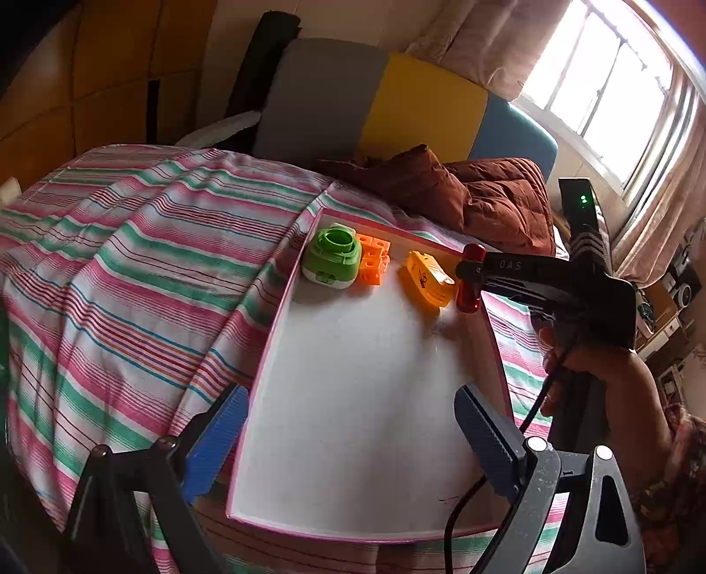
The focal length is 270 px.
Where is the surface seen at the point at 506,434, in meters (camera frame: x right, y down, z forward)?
(0.051, 0.041, 0.071)

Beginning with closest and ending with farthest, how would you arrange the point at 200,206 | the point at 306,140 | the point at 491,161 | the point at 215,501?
the point at 215,501 < the point at 200,206 < the point at 491,161 < the point at 306,140

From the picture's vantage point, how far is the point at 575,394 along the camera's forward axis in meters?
0.127

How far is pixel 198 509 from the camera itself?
0.353 feet

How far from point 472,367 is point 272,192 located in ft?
1.100

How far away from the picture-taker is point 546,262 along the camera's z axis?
0.134 m

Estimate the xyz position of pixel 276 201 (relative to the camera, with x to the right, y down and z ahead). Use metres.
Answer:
(-0.099, -0.145, 0.337)

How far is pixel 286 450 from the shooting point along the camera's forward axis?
0.151 meters

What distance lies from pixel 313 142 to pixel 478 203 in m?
0.670

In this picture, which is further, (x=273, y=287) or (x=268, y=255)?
(x=268, y=255)

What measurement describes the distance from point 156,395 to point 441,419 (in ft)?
0.701

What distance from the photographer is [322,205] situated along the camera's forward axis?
35.0 centimetres

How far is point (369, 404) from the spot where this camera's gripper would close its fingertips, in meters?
0.068

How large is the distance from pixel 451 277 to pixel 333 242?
17.2cm

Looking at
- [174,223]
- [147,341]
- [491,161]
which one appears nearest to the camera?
[147,341]

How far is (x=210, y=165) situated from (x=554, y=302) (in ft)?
1.604

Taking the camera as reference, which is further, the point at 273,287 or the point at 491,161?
the point at 491,161

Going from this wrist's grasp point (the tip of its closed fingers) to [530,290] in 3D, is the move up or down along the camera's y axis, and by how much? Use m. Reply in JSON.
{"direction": "up", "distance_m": 0.048}

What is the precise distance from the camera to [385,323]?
242 millimetres

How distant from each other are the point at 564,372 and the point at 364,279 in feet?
0.634

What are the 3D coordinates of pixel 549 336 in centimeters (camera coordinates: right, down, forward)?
(14.8, 2.1, 16.2)

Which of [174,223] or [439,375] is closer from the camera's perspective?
[439,375]

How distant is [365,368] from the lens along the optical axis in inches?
8.16

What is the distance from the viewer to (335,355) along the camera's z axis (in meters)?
0.208

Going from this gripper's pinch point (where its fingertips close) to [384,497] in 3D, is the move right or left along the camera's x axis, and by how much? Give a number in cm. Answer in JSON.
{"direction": "right", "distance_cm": 2.2}

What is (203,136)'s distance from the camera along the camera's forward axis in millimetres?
526

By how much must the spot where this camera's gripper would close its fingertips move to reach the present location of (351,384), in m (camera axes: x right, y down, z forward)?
(0.001, 0.021, 0.065)
